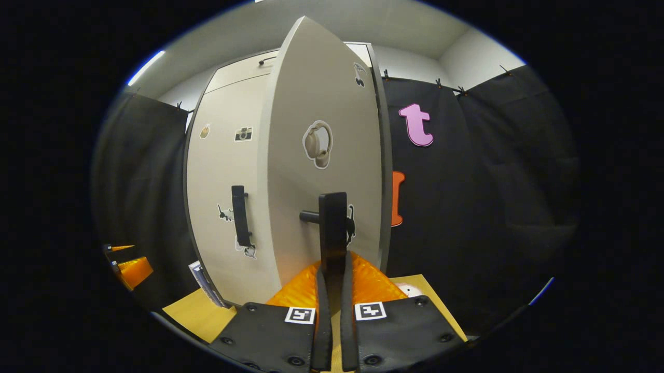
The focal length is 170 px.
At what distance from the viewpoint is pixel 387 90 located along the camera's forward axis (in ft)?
1.30

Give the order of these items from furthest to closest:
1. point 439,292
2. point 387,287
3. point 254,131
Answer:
point 439,292
point 254,131
point 387,287

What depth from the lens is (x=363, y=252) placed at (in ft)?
0.46

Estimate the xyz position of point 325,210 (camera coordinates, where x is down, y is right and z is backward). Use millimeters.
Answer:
(13, -4, -99)

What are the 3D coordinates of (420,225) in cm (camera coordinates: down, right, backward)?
(10.3, 22.7, -37.7)

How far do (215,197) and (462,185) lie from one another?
545 mm

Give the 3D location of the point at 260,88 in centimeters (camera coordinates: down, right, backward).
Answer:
(-14.0, -8.8, -15.1)

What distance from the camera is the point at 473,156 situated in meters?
0.36

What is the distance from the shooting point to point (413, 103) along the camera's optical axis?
38.3 cm

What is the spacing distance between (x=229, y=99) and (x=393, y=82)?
0.48 metres

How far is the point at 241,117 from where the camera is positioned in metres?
0.15

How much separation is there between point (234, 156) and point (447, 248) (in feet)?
1.74

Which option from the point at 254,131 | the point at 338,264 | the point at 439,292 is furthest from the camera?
the point at 439,292

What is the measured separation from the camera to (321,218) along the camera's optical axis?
0.10 meters

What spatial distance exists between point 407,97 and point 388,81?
9.5 centimetres

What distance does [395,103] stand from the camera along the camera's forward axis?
38.9 cm

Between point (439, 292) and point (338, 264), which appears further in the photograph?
point (439, 292)

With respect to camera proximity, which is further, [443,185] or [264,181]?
[443,185]

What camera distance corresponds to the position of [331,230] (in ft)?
0.34

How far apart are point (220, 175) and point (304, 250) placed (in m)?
0.14

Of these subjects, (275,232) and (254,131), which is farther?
(254,131)

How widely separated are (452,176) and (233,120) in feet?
1.64

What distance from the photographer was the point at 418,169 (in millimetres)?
380
